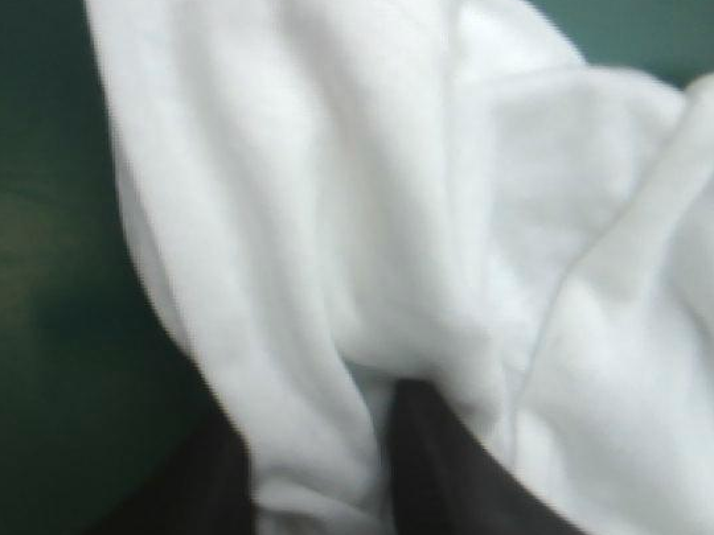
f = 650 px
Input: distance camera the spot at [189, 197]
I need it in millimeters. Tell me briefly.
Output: Somewhere near 94 mm.
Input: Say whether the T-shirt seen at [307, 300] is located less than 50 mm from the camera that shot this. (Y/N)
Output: N
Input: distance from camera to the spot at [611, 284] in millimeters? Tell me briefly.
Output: 113 mm.
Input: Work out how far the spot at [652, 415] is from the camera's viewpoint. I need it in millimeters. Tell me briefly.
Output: Somewhere near 117 mm.
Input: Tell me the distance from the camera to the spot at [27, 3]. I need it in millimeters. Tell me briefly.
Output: 96 mm, roughly.
